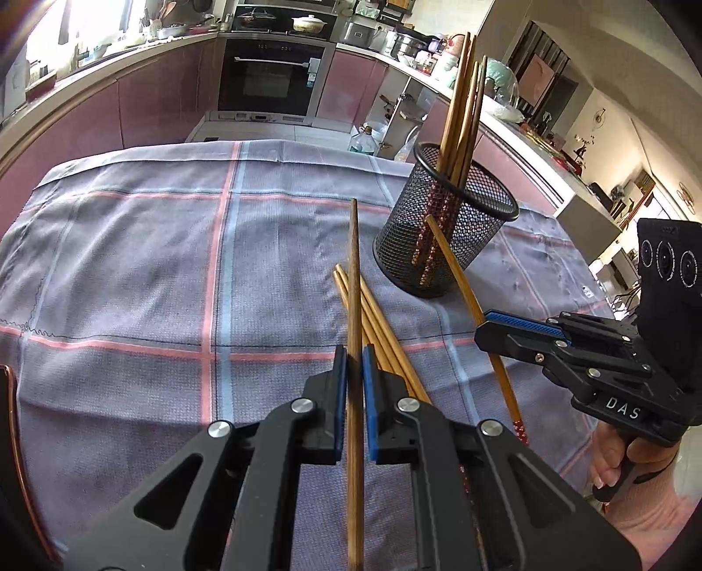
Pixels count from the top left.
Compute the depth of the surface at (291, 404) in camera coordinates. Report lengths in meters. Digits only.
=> 0.080
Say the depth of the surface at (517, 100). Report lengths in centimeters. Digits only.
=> 112.8
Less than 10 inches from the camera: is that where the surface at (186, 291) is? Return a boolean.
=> True
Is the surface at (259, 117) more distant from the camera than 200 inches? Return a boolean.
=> False
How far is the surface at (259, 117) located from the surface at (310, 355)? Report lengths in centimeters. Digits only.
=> 232.5
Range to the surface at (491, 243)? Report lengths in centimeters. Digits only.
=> 30.9
